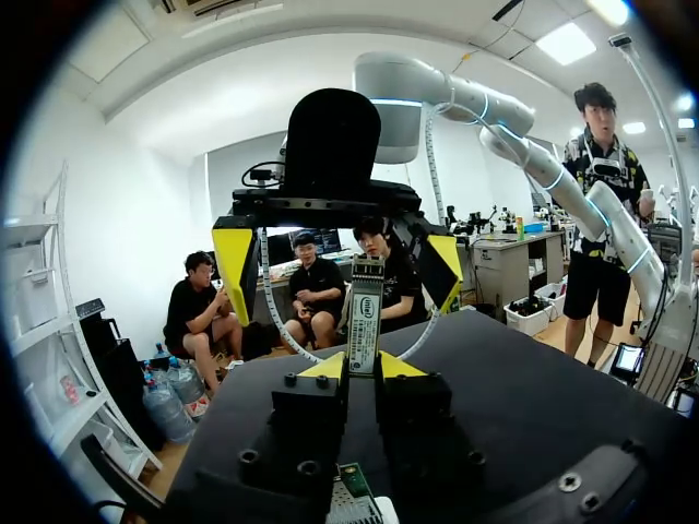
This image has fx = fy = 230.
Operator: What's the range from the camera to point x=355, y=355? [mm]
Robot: 106 mm
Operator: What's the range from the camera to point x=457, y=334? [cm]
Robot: 48.9 cm
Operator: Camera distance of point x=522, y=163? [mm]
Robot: 417 mm
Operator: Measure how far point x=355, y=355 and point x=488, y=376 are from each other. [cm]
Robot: 33.9 cm
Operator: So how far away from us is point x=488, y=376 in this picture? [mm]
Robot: 318 mm
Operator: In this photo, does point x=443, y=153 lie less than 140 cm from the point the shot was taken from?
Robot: no
